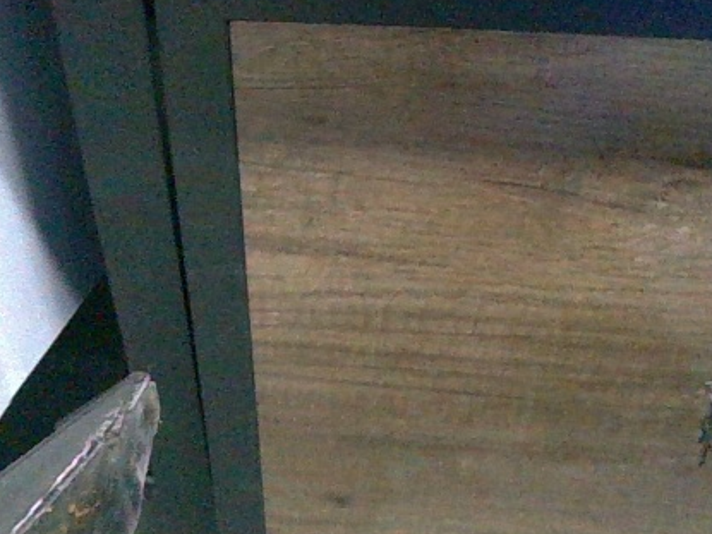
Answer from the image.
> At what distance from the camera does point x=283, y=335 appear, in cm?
That's 32.3cm.
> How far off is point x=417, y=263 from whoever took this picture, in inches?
Close to 11.7in.
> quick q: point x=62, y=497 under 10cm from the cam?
Yes
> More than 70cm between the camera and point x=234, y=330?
No
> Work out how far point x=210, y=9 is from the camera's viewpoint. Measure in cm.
Maybe 23.6cm.
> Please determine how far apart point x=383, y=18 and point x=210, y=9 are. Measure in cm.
Roughly 6.0cm.
